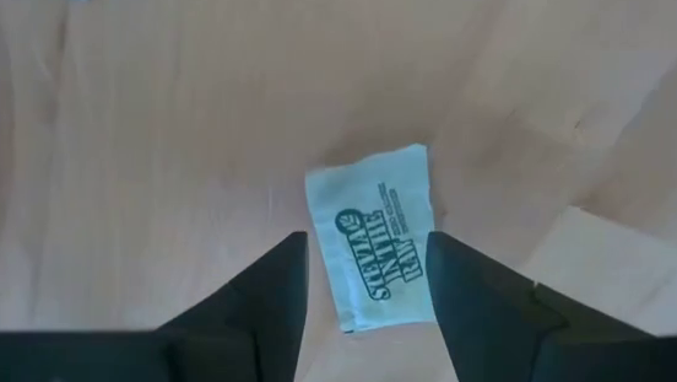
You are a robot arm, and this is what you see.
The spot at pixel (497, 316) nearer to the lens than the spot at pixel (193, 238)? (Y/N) Y
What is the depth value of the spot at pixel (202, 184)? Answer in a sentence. In camera coordinates, the spot at pixel (202, 184) has a depth of 10.5 cm.
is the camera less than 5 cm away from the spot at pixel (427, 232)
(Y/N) N
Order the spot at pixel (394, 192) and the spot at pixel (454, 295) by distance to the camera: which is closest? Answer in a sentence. In the depth comparison of the spot at pixel (394, 192) and the spot at pixel (454, 295), the closer one is the spot at pixel (454, 295).
